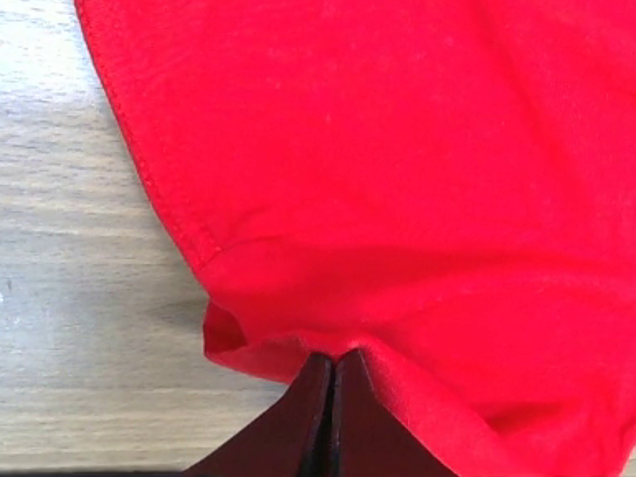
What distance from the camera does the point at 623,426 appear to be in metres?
0.235

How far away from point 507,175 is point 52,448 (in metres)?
0.169

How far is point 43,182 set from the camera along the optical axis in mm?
186

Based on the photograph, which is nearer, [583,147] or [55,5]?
[55,5]

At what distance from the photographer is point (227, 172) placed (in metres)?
0.194

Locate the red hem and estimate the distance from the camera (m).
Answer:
[355,327], 0.206 m

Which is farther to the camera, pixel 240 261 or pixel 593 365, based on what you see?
pixel 593 365

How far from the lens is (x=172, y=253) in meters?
0.197

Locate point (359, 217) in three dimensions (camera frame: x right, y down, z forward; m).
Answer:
(0.013, -0.007, 0.205)

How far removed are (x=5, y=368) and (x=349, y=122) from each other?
125 mm

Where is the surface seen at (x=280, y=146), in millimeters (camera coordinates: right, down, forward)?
(-11, -27, 197)

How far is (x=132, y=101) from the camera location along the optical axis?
0.185 metres

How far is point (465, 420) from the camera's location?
217 mm

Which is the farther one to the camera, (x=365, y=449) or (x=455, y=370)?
(x=455, y=370)

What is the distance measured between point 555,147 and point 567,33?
36 millimetres

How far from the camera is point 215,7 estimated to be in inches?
7.32

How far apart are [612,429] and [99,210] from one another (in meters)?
0.197

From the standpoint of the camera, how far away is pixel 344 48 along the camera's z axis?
0.196 m
